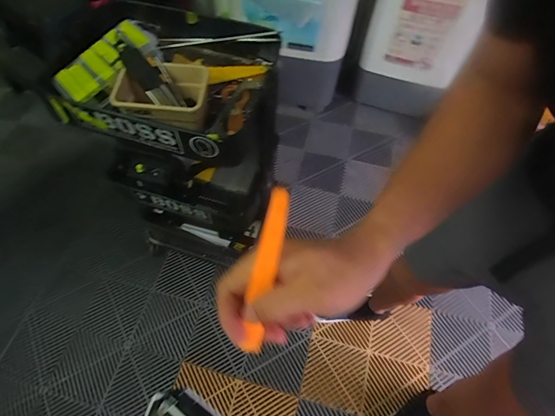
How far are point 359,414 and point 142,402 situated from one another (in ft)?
2.229

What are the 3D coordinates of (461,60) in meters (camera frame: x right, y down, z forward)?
(0.705, -0.562, 1.330)

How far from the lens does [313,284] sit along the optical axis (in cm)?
23.3

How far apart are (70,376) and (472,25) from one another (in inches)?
72.42

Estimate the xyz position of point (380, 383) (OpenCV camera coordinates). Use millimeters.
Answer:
(333, 571, 1066)

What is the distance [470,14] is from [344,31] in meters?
0.437

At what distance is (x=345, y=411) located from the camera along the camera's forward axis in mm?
1018

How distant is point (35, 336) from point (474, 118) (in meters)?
1.344

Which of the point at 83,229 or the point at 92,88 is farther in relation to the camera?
the point at 83,229

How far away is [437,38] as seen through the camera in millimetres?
1272

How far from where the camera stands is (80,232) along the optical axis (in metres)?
1.264

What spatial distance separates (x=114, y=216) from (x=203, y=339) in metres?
0.565

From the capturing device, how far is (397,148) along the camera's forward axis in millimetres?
1556

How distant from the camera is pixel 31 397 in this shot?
978mm

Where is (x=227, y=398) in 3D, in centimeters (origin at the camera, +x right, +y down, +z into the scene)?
(-15.9, 60.3, 100.9)

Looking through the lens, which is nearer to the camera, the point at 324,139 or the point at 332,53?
the point at 332,53

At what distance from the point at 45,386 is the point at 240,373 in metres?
0.620

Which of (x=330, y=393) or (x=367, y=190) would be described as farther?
(x=367, y=190)

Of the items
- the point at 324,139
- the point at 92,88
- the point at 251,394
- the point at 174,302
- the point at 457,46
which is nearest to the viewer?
the point at 92,88

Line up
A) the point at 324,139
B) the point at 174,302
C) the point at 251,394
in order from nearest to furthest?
the point at 251,394 < the point at 174,302 < the point at 324,139

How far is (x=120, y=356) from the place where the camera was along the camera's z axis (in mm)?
1057

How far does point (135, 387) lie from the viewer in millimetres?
1016

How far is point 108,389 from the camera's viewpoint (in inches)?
39.35
